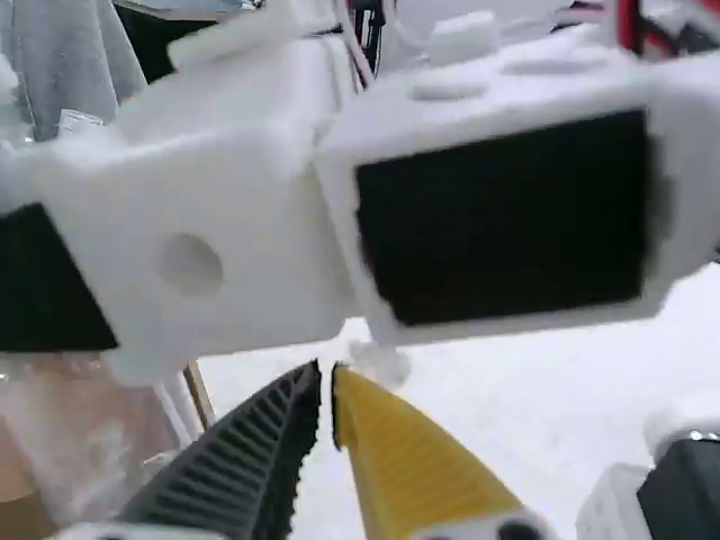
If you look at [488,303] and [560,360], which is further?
[560,360]

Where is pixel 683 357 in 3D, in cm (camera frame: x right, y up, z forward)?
(24.6, -6.6, 39.0)

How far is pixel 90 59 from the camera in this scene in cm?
46.7

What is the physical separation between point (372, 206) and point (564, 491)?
0.865 feet

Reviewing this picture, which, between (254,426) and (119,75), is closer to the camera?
(254,426)

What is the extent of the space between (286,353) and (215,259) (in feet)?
0.917

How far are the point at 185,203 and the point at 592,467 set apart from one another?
0.969 feet

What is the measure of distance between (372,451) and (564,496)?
0.715ft

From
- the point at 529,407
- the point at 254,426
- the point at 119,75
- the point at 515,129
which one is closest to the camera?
the point at 515,129

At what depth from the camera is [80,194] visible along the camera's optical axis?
2.93 inches

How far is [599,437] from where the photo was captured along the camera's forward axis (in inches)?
12.24

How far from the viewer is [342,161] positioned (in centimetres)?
6.8

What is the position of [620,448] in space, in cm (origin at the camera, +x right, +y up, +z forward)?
(15.5, -10.6, 30.5)

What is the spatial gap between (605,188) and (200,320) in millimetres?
62

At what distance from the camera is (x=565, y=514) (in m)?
0.263

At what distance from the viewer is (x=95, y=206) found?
7.5 centimetres

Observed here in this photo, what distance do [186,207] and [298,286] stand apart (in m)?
0.020

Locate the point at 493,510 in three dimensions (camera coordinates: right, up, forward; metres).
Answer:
(0.021, -0.039, 0.083)

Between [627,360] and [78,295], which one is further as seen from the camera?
[627,360]

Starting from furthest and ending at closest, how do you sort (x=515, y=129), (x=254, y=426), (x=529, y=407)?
1. (x=529, y=407)
2. (x=254, y=426)
3. (x=515, y=129)

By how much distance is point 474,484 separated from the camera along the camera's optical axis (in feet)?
0.293

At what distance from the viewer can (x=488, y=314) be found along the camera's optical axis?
7.6 centimetres

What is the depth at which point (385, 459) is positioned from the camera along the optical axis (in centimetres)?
9.8
